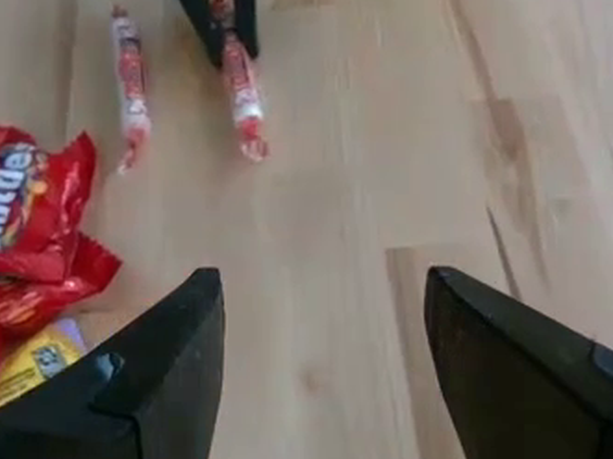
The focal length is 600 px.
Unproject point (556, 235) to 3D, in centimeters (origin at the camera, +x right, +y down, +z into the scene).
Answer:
(9.7, 0.2, 23.9)

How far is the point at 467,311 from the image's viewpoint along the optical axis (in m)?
0.094

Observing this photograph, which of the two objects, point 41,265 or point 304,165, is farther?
point 304,165

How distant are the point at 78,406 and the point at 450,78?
24.3cm

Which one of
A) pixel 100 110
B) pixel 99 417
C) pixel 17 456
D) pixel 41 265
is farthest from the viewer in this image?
pixel 100 110

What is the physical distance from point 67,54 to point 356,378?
0.201 metres

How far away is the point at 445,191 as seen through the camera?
0.248 metres

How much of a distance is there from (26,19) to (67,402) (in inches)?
11.27

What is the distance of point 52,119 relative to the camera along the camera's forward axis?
26.7 centimetres

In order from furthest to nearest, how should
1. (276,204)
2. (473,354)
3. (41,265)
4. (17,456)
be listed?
(276,204)
(41,265)
(473,354)
(17,456)

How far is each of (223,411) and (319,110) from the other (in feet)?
0.432

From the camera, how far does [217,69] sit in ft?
0.905

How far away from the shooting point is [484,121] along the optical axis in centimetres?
26.0

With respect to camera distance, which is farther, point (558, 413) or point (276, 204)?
point (276, 204)

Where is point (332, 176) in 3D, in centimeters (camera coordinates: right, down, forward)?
(1.1, -2.2, 25.2)

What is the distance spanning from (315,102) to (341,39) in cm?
3.8

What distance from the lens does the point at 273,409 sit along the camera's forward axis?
0.216 meters

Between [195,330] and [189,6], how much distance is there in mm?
204

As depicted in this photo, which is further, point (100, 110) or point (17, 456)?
point (100, 110)

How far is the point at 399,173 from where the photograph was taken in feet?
0.826

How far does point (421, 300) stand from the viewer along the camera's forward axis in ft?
0.755

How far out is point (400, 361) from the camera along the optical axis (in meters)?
0.221

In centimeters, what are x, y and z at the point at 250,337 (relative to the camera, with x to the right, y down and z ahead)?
(-2.1, 4.0, 22.6)
